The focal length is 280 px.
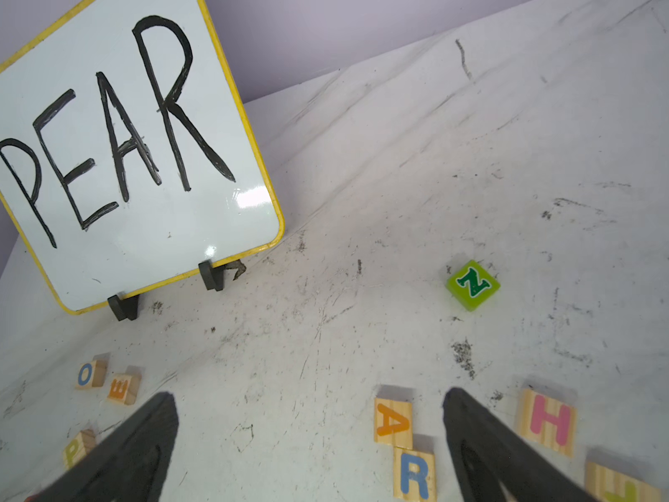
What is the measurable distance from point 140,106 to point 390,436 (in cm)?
37.5

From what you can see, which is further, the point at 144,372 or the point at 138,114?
the point at 144,372

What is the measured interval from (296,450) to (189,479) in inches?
4.57

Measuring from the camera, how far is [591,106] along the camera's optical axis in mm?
304

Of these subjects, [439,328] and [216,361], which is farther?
[216,361]

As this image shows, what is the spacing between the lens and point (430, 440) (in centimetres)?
23.7

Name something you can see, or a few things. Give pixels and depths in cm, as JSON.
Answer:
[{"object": "block", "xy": [392, 423], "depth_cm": 23.4}]

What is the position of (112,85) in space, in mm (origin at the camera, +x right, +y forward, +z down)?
(-234, 270, -163)

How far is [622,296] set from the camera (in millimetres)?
243

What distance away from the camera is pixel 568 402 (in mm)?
227

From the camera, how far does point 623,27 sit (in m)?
0.326

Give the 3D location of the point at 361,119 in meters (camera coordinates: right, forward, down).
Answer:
(0.034, 0.375, -0.162)

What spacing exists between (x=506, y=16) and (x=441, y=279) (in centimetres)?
33.5

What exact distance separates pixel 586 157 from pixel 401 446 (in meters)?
0.294

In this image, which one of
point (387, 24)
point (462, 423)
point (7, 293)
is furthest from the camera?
point (7, 293)

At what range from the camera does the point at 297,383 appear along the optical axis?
0.904 ft

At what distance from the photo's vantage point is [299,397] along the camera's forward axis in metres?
0.271

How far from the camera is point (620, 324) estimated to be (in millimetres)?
237
